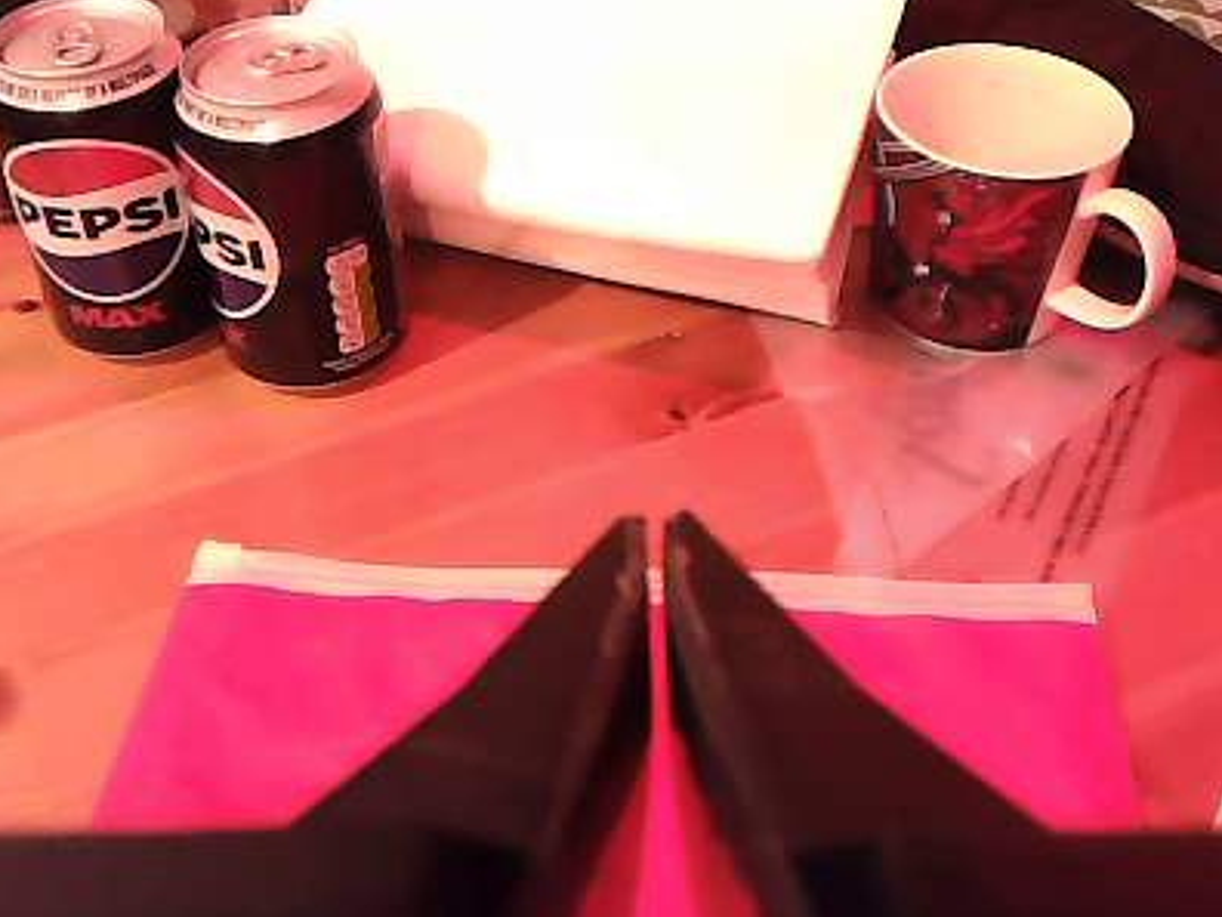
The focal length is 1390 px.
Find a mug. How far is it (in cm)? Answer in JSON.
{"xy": [1001, 143], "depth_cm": 47.1}
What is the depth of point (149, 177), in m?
0.434
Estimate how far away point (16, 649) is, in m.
0.379
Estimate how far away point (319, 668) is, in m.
0.369
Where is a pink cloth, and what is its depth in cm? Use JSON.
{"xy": [282, 686], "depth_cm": 36.5}
